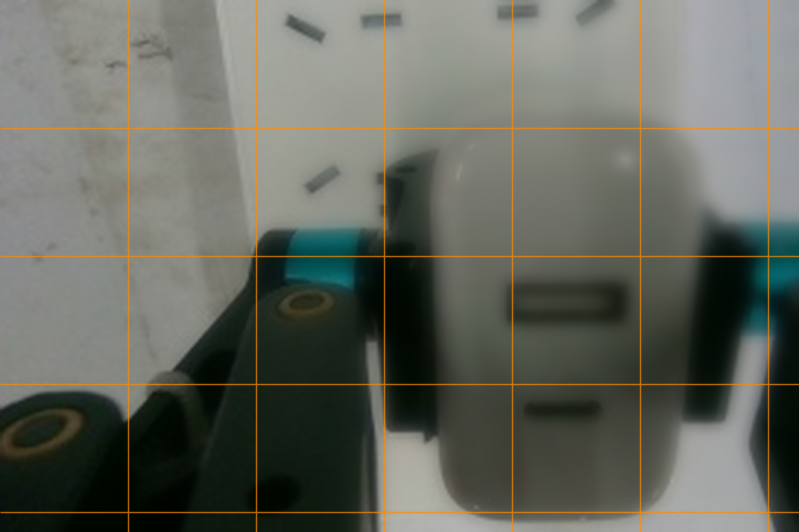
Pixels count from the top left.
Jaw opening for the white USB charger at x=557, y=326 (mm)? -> 33 millimetres.
